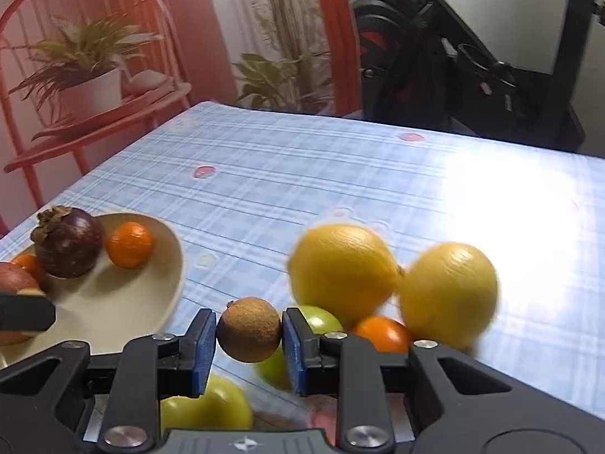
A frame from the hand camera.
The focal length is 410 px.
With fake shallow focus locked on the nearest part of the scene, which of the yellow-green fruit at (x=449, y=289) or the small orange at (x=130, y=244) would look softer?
The small orange.

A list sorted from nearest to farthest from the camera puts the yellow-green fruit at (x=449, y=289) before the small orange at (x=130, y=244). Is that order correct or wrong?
Correct.

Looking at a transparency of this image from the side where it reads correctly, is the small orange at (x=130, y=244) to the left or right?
Left.

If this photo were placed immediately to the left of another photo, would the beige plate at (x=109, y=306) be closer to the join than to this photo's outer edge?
No.

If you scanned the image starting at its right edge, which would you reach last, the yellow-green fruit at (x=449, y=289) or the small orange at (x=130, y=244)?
The small orange.

